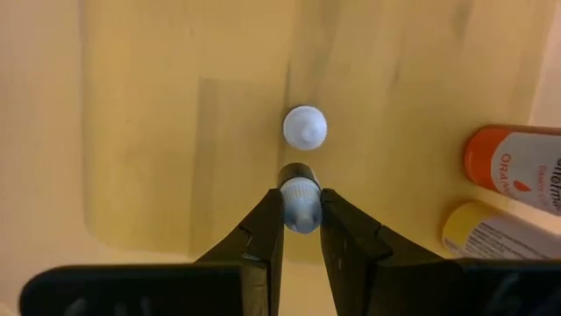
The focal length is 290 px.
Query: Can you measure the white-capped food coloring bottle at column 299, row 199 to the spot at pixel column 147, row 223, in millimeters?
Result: 101 millimeters
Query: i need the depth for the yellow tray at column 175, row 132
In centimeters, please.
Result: 15.0 centimeters
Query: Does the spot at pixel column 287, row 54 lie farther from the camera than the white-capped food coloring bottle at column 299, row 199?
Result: yes
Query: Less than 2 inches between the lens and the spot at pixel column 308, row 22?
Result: no
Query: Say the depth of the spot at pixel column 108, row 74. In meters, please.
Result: 0.144 meters
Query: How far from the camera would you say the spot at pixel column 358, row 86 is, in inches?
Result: 5.8 inches
